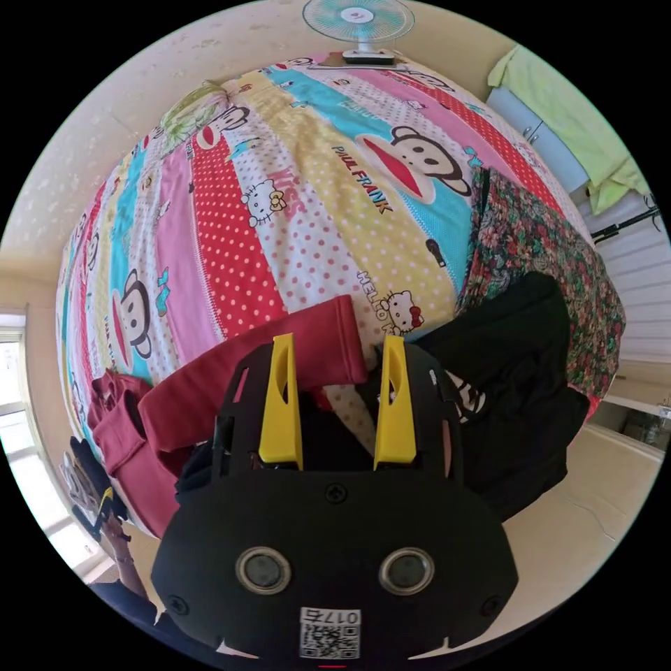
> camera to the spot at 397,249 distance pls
about 20.9 centimeters
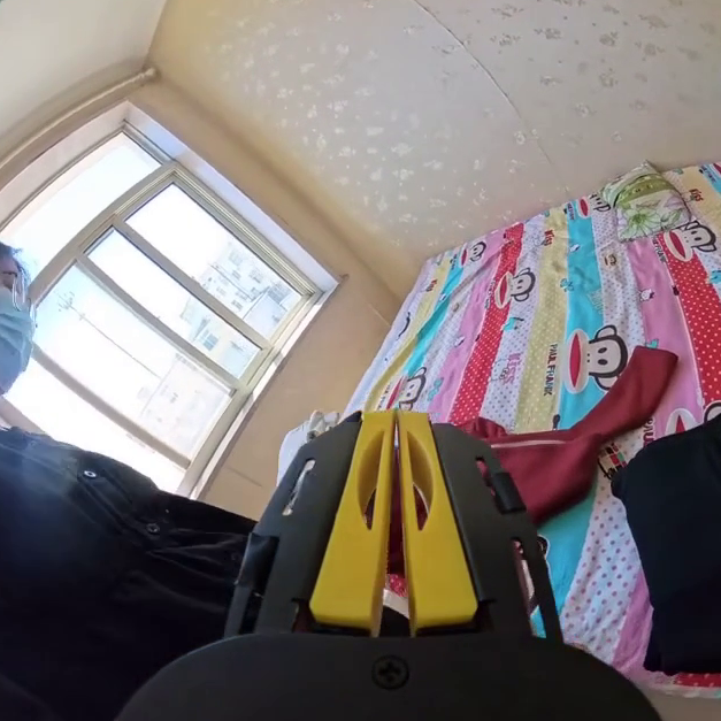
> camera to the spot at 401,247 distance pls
about 181.1 centimeters
